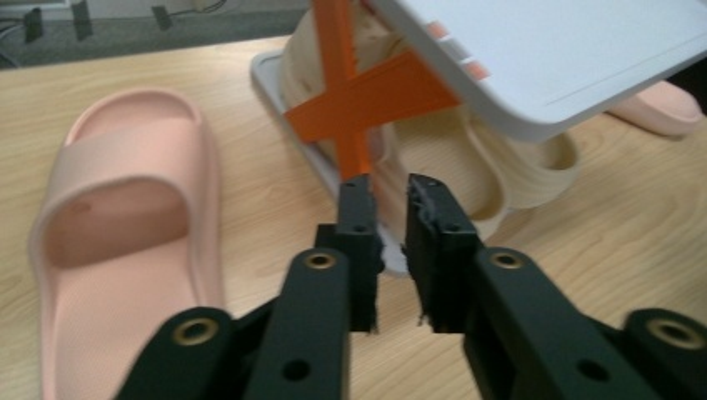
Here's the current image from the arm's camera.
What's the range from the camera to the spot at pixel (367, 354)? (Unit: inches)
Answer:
9.6 in.
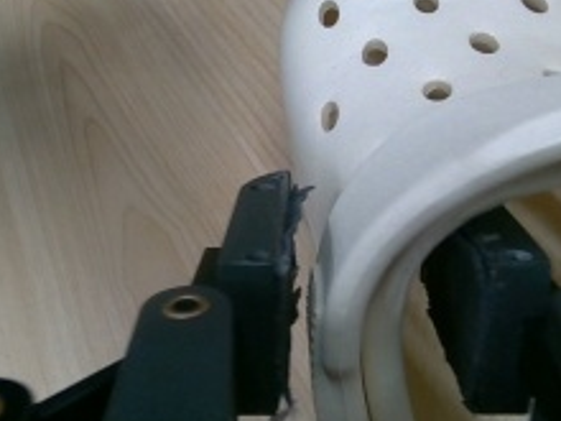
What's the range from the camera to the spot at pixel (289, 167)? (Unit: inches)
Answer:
8.2 in.
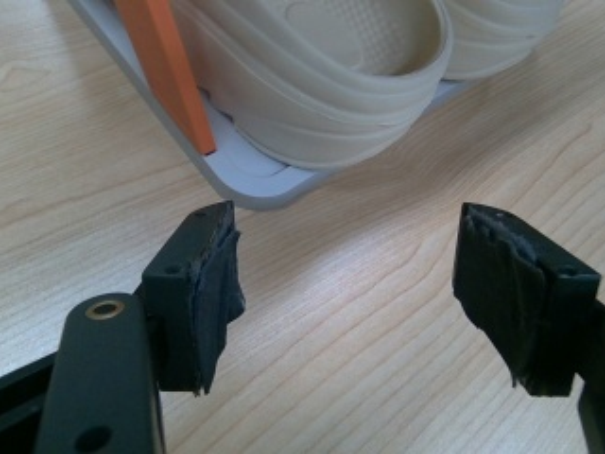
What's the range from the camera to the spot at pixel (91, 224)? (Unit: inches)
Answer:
6.2 in.
